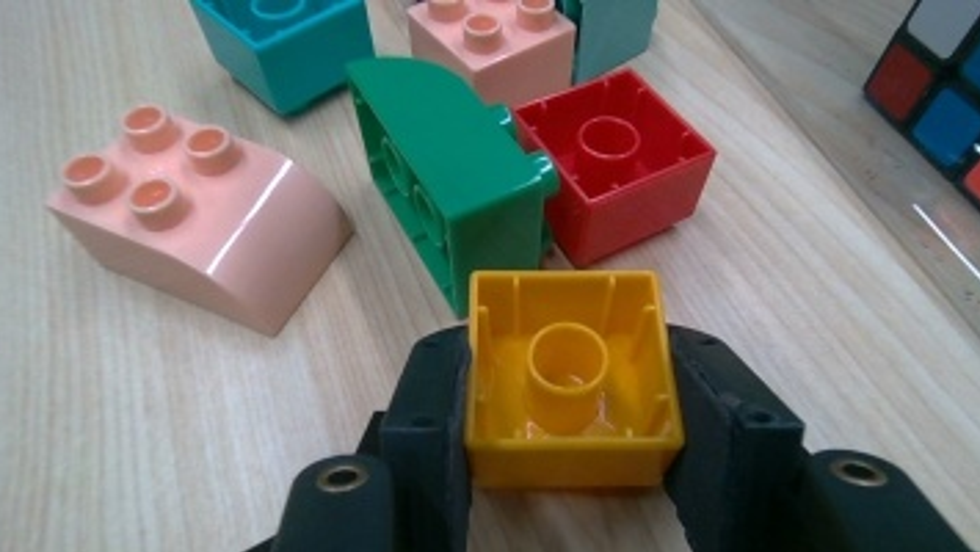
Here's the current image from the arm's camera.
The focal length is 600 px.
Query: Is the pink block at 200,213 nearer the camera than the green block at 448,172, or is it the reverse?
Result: The green block
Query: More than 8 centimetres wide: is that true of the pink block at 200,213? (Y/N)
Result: N
